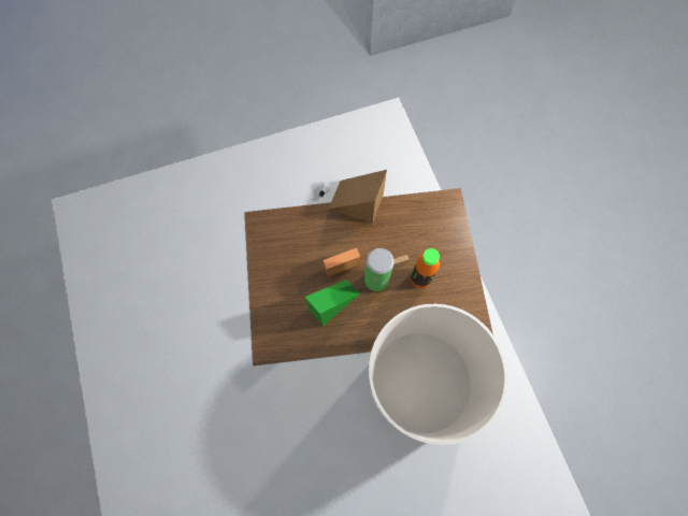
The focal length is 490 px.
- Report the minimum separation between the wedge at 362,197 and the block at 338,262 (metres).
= 0.088
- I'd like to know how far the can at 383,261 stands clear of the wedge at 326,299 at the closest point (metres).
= 0.021
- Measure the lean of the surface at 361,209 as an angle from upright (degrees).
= 0
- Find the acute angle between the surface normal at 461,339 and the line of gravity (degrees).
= 86
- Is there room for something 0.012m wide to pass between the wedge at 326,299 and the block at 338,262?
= yes
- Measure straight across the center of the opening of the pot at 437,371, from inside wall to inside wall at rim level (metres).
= 0.222
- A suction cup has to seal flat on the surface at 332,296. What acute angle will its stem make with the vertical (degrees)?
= 48
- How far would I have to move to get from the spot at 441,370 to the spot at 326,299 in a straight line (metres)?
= 0.279
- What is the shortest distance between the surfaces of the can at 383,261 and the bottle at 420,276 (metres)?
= 0.048
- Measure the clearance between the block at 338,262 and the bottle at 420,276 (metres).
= 0.115
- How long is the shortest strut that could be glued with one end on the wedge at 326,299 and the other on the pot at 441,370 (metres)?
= 0.115
